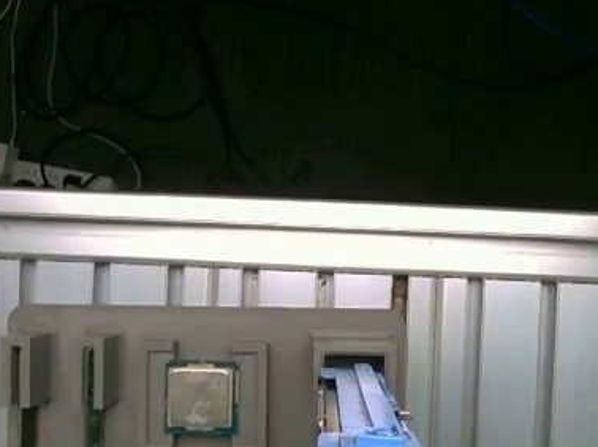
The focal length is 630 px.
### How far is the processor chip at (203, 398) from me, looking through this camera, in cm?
I'd say 31.3 centimetres.

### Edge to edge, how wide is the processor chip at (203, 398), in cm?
3.6 centimetres or so.

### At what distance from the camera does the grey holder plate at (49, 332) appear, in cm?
About 32.3 centimetres.

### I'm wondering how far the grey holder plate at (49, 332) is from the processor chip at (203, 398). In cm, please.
About 8.9 centimetres, straight-line.

